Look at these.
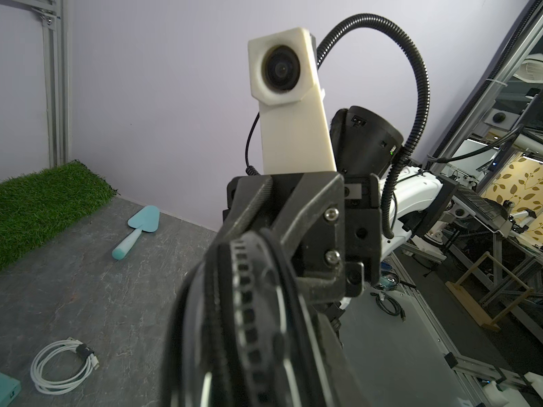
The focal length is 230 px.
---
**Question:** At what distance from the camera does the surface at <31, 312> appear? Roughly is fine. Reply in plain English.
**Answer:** The surface at <31, 312> sits about 369 mm away.

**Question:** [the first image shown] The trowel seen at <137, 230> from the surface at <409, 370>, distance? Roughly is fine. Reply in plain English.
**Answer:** roughly 759 mm

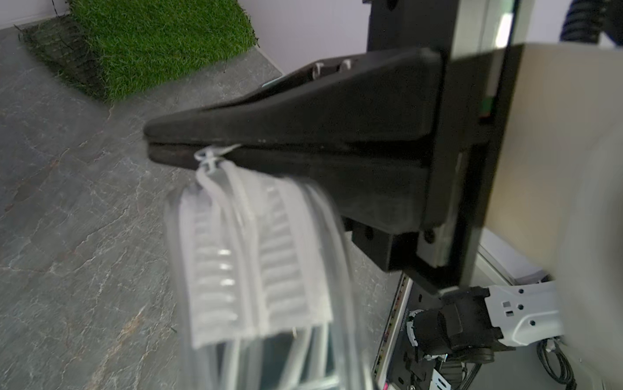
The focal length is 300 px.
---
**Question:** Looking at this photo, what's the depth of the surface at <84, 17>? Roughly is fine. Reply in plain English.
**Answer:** It's 395 mm away.

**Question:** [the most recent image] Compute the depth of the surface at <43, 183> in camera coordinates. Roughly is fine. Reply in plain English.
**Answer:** Depth: 320 mm.

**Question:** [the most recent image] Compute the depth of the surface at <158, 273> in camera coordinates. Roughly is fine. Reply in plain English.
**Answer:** The surface at <158, 273> sits about 350 mm away.

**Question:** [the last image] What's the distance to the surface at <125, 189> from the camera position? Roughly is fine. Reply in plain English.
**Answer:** The camera is 370 mm from the surface at <125, 189>.

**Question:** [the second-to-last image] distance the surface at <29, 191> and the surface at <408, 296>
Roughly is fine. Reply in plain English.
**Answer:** Estimated: 1155 mm.

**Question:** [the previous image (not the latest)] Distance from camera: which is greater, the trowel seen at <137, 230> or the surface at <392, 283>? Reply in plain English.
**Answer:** I'd go with the surface at <392, 283>.

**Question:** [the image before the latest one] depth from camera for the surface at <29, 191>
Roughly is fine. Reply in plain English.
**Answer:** Approximately 504 mm.

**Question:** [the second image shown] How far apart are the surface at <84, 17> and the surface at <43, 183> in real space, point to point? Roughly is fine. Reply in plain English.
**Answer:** Straight line: 244 mm.

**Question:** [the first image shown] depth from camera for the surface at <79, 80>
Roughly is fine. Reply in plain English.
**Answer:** It's roughly 596 mm from the lens.

